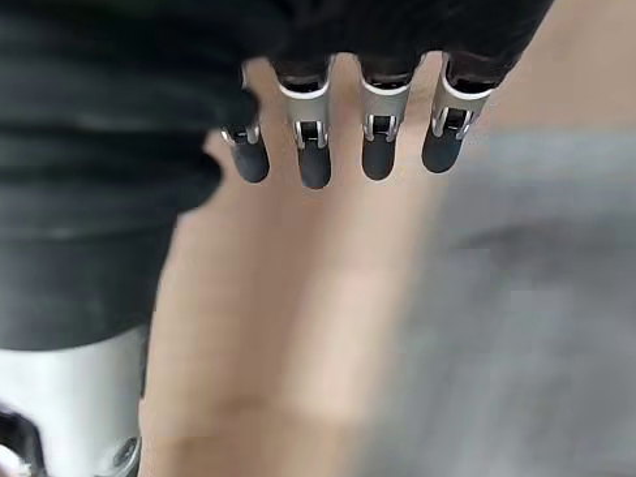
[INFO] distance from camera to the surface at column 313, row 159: 17 cm
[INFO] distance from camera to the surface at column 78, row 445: 7 cm
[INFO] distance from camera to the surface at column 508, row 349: 61 cm
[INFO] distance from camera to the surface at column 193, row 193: 6 cm
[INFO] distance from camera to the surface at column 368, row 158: 19 cm
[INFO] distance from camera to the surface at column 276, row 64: 12 cm
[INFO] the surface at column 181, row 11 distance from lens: 5 cm
